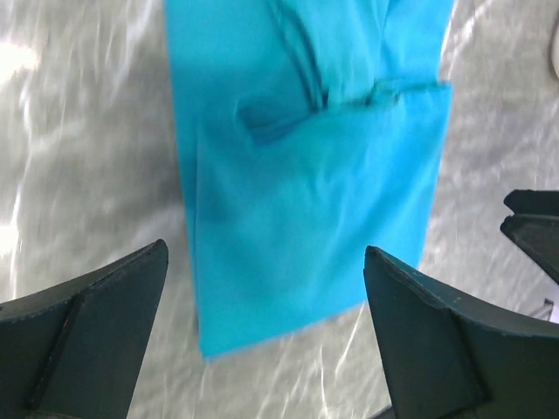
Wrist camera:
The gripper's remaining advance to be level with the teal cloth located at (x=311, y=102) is 10.8 cm.
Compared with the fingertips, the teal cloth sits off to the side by 2.5 cm right.
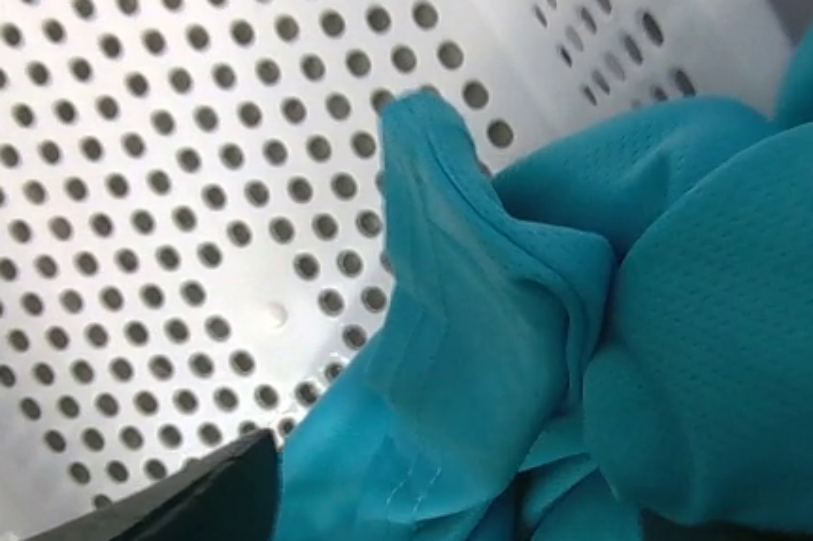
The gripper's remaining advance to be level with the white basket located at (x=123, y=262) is 7.4 cm.
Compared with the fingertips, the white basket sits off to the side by 9.7 cm left.
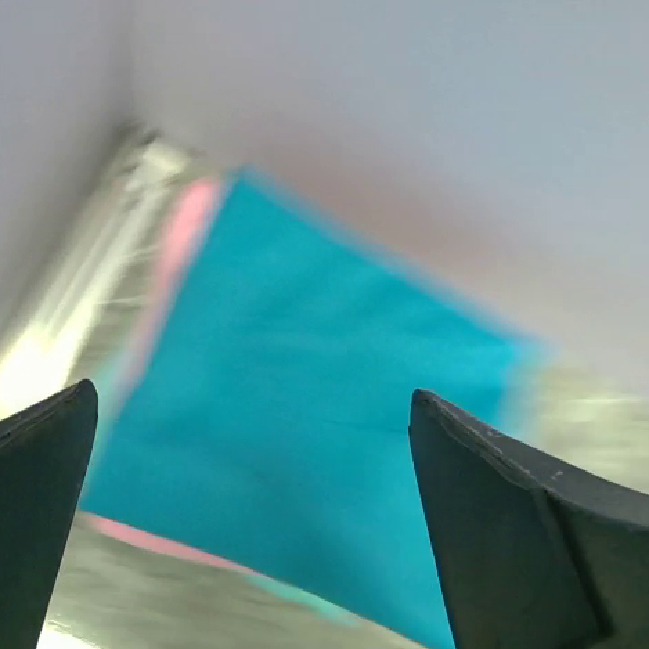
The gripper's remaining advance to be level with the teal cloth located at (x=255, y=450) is 6.7 cm.
